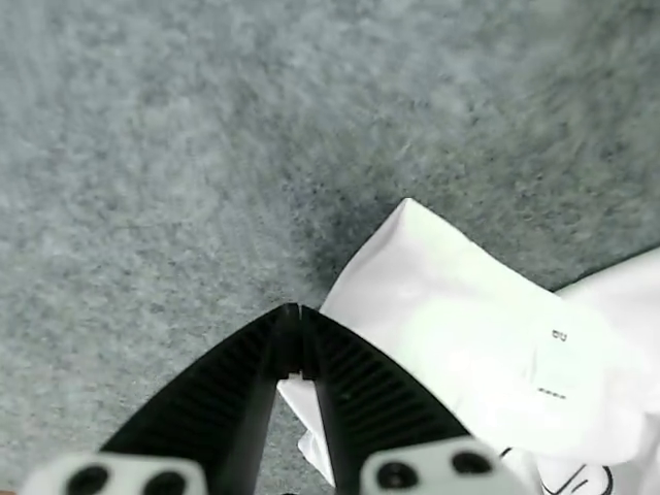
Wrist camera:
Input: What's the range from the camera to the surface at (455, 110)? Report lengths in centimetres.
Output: Roughly 10.6 centimetres.
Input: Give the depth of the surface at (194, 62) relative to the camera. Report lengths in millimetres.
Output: Roughly 100 millimetres.
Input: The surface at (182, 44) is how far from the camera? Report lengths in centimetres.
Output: Roughly 9.8 centimetres.
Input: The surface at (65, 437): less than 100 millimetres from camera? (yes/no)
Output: No.
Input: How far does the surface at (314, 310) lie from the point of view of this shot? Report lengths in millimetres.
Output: Roughly 130 millimetres.
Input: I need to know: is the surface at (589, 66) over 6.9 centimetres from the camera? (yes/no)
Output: Yes.
